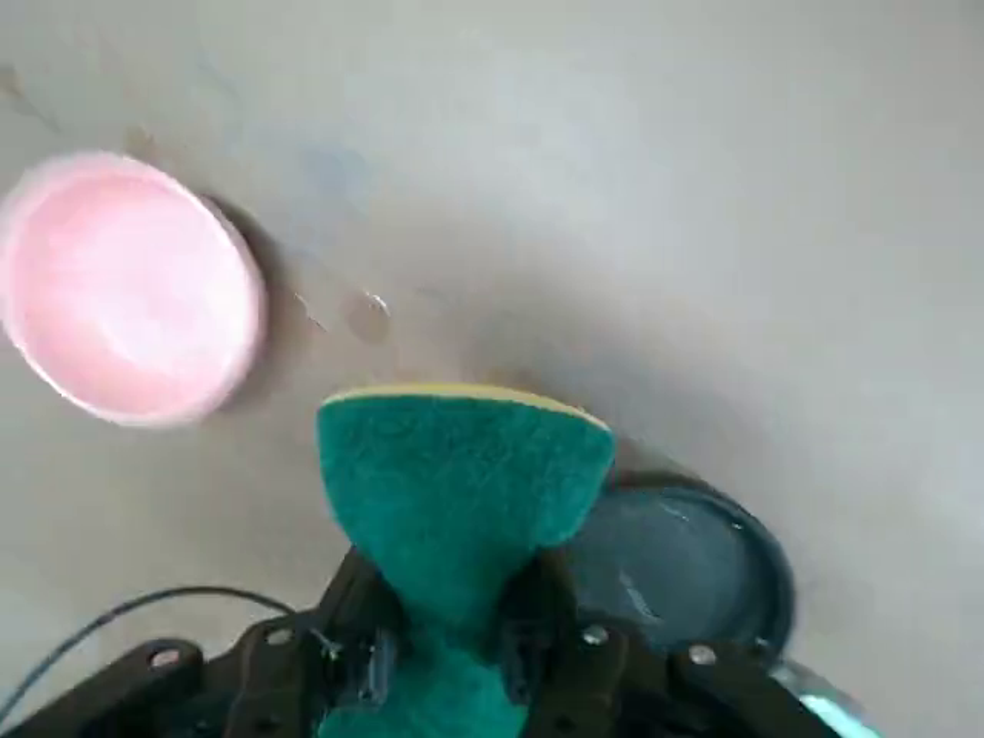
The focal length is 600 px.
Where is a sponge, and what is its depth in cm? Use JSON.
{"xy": [457, 492], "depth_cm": 12.1}
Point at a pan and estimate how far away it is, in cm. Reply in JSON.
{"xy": [680, 565], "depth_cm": 36.5}
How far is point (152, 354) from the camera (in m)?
0.346
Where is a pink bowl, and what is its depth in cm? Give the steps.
Location: (128, 291)
Endpoints: (133, 159), (133, 425)
Span in pixels = 425 - 159 = 266 px
Real span ≈ 13.7 cm
Distance = focal length * real span / span in pixels = 600 * 13.7 / 266 = 30.9 cm
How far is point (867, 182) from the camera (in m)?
0.306
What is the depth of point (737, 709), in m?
0.085
